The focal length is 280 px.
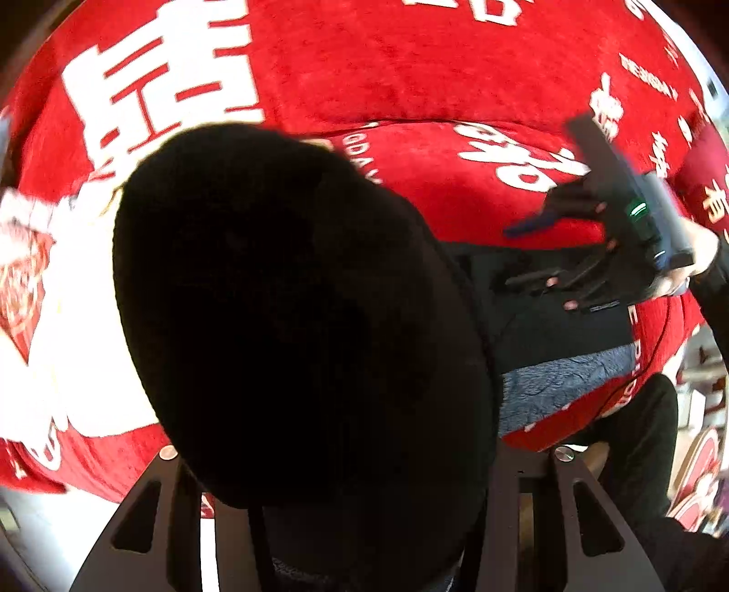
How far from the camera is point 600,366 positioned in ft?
0.867

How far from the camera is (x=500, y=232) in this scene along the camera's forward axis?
12.51 inches

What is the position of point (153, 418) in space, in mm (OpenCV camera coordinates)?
(-236, 120, 226)

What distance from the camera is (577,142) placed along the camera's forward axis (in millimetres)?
133

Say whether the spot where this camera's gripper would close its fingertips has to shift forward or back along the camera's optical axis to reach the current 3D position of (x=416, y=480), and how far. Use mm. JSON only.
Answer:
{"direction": "back", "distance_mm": 81}

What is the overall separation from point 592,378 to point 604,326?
7.3 cm

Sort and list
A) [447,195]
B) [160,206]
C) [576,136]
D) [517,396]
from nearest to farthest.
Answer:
[160,206] < [576,136] < [517,396] < [447,195]

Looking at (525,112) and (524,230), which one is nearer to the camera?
(524,230)

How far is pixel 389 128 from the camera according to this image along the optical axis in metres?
0.397

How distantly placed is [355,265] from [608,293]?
0.739ft

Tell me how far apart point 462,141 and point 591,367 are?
1.307 feet

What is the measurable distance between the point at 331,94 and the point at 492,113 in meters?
0.287

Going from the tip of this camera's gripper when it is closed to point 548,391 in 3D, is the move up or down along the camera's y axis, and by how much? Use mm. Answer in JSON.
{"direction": "down", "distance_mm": 55}

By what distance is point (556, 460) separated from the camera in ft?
0.200

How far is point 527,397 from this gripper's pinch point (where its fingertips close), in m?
0.212

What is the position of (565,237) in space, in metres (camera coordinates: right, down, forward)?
(0.279, -0.103, 0.317)

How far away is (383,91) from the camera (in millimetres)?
335

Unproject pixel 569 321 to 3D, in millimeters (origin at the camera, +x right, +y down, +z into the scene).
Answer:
(235, 14, 266)

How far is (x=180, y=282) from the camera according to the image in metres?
0.042

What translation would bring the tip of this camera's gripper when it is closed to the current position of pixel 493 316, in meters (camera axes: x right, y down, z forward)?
(0.124, -0.029, 0.127)

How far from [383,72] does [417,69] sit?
0.051 m

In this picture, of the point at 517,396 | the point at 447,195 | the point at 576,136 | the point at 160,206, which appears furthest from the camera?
the point at 447,195

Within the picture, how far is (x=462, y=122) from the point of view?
16.56 inches

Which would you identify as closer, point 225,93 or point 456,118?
point 225,93

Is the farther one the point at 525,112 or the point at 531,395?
the point at 525,112

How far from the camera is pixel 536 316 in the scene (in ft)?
0.858

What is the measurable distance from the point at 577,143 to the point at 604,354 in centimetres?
27.3
